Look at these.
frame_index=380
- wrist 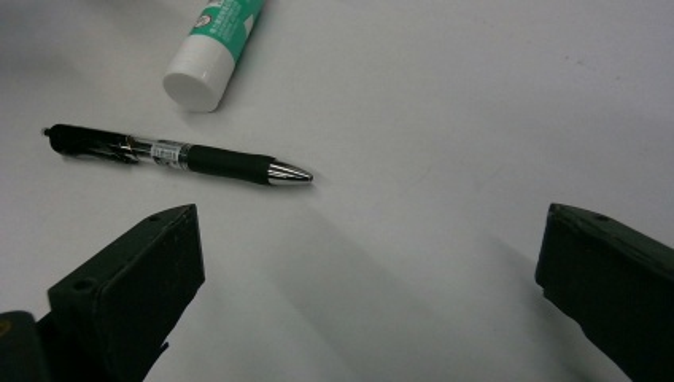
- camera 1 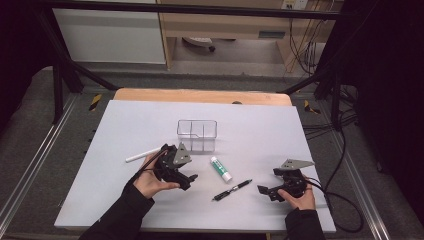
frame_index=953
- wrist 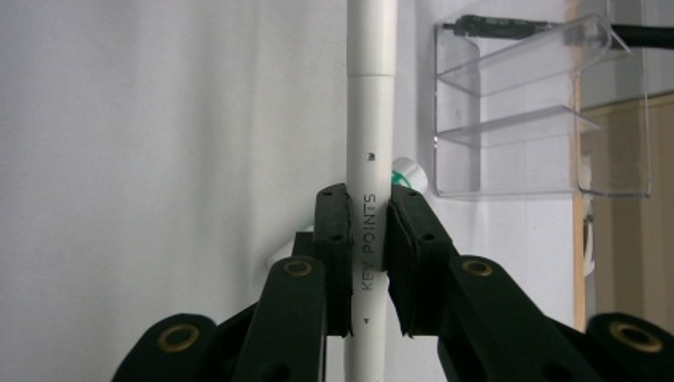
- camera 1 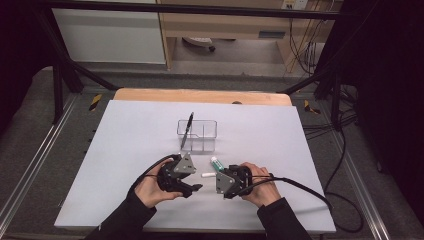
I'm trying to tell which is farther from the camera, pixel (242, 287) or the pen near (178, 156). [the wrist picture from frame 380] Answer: The farther one is the pen near (178, 156).
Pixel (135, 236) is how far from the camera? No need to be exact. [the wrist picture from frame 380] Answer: Close to 7 centimeters.
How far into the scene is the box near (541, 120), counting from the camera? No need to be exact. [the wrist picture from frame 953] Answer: I'd say 18 centimeters.
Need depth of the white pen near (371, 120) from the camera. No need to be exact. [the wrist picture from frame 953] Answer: Its depth is about 8 centimeters.
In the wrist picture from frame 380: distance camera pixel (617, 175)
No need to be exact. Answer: It's about 12 centimeters away.
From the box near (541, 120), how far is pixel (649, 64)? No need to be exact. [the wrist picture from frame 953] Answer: It comes to 137 centimeters.
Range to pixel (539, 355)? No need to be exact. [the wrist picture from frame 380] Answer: Somewhere near 10 centimeters.
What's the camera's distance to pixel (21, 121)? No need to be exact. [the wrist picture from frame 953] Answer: Pixel (21, 121) sits about 11 centimeters away.
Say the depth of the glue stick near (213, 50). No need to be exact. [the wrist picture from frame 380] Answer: Maybe 16 centimeters.
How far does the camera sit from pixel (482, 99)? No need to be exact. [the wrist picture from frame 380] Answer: That's 14 centimeters.
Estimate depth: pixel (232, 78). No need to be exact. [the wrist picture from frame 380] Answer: It's about 18 centimeters away.
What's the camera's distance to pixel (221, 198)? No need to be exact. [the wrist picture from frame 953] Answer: Around 15 centimeters.
